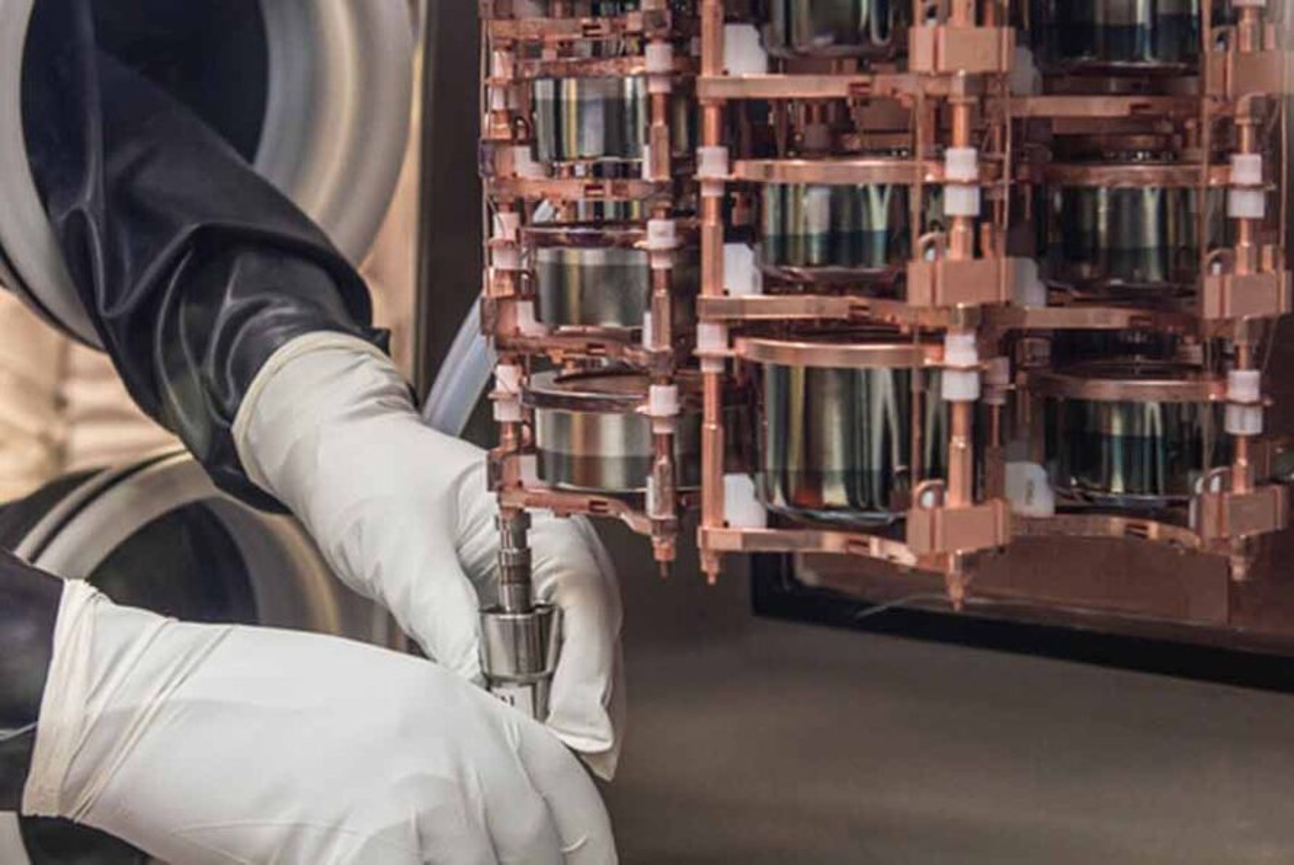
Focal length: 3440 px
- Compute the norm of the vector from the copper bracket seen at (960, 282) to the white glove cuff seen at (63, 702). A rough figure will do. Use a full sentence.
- The distance from the copper bracket seen at (960, 282) to the white glove cuff seen at (63, 702) is 44 centimetres.
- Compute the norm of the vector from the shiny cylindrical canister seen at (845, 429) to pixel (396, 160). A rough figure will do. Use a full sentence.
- The distance from the shiny cylindrical canister seen at (845, 429) to pixel (396, 160) is 53 centimetres.
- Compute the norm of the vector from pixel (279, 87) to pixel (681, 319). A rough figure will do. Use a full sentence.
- The distance from pixel (279, 87) to pixel (681, 319) is 43 centimetres.
